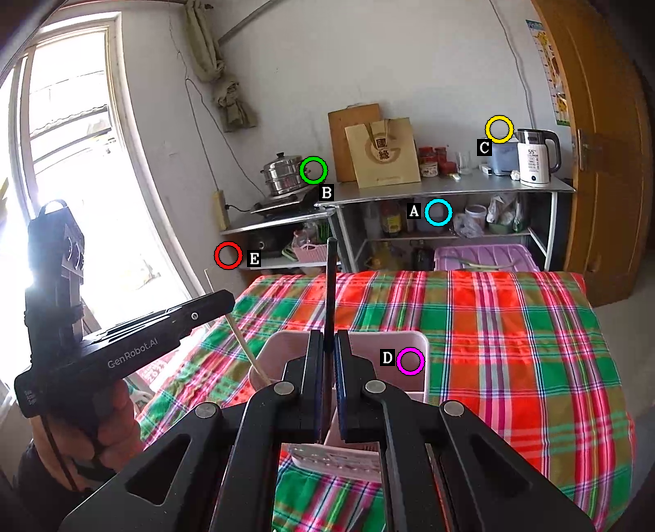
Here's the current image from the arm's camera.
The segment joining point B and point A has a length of 80 cm.
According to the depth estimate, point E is 146 cm from the camera.
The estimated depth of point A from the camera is 122 cm.
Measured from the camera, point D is 20 cm away.
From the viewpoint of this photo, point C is 94 cm away.
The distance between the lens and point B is 149 cm.
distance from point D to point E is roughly 144 cm
